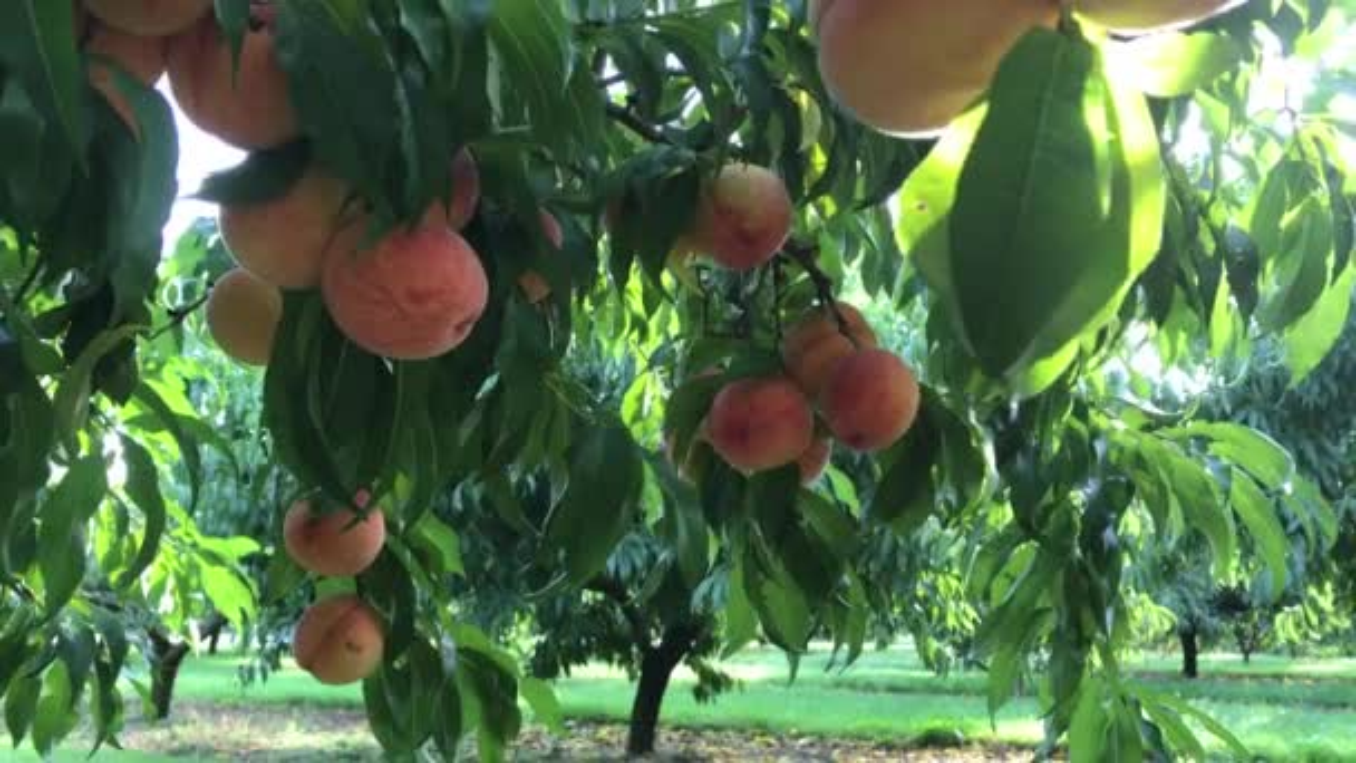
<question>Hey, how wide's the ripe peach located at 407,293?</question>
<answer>7.0 cm</answer>
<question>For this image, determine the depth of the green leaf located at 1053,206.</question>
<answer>70.3 cm</answer>
